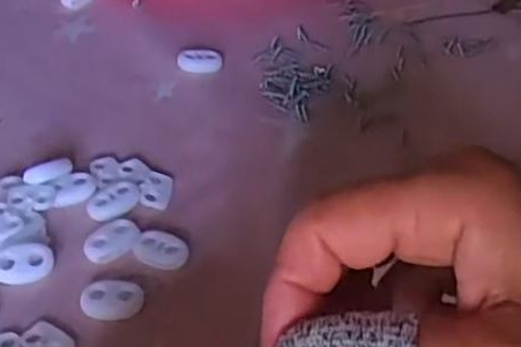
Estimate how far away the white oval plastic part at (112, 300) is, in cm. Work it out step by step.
Edges: (79, 299), (144, 299)
Real span ~ 2.4 cm
Span in the image = 144 - 79 = 65 px
Focal length ~ 760 px
Depth = focal length * real span / span in the image = 760 * 2.4 / 65 = 28.1 cm
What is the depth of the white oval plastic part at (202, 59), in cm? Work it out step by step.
Edges: (177, 61), (223, 61)
Real span ~ 2.3 cm
Span in the image = 223 - 177 = 46 px
Depth = focal length * real span / span in the image = 760 * 2.3 / 46 = 38.0 cm
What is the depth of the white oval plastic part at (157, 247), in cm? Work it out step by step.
Edges: (132, 250), (189, 251)
Real span ~ 2.2 cm
Span in the image = sqrt((189 - 132)**2 + (251 - 250)**2) = 57 px
Depth = focal length * real span / span in the image = 760 * 2.2 / 57 = 29.3 cm
